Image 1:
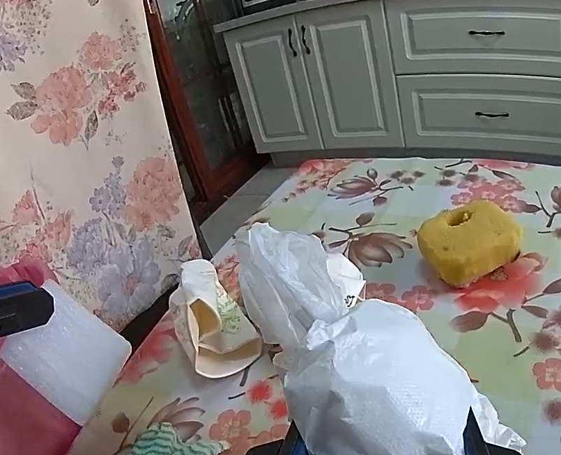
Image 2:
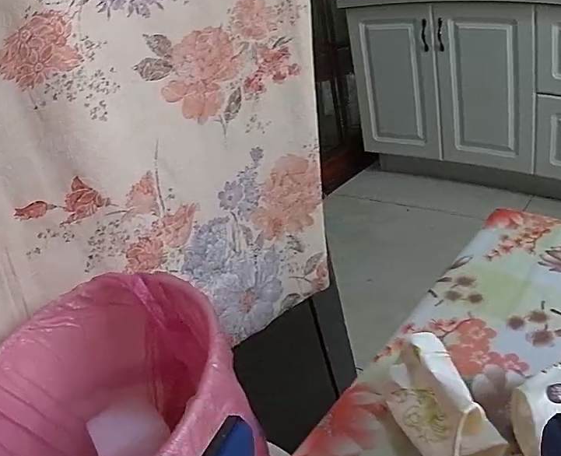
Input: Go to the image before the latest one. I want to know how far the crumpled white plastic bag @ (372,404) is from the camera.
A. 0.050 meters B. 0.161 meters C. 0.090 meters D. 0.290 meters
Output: C. 0.090 meters
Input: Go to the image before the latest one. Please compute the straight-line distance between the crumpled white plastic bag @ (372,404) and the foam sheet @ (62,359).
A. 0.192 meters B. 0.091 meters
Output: A. 0.192 meters
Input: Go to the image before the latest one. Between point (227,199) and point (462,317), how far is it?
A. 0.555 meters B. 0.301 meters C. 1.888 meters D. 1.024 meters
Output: C. 1.888 meters
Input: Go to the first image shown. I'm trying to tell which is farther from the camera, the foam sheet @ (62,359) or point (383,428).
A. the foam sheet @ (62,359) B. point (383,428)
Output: A. the foam sheet @ (62,359)
